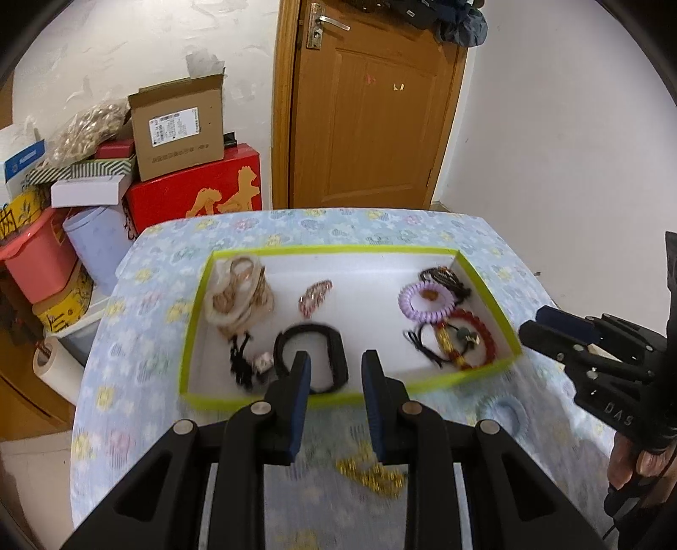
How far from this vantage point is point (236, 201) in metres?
0.703

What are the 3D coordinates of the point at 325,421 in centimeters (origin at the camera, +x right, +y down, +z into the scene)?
(-0.7, 9.4, 17.1)

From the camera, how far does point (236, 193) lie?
0.686 metres

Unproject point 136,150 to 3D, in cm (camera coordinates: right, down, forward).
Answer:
(-49.5, -34.8, 43.5)

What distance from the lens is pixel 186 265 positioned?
269mm

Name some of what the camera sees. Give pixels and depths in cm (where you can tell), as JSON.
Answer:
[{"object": "green-rimmed tray", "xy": [192, 321], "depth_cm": 18.2}, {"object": "gold chain", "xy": [372, 474]}, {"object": "black bangle", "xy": [312, 359]}]

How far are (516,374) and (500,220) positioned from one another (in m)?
1.179

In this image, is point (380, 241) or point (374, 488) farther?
point (380, 241)

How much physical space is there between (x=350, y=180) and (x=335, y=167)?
10.4 centimetres

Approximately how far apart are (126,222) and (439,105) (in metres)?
1.325

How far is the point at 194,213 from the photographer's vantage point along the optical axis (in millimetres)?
644

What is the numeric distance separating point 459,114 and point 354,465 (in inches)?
58.57

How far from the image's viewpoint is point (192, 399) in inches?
5.59

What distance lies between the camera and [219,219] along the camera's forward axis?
0.339 metres

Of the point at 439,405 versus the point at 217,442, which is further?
the point at 439,405

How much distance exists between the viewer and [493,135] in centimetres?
92.2

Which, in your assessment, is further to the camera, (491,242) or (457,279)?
(491,242)

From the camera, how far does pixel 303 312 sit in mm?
233
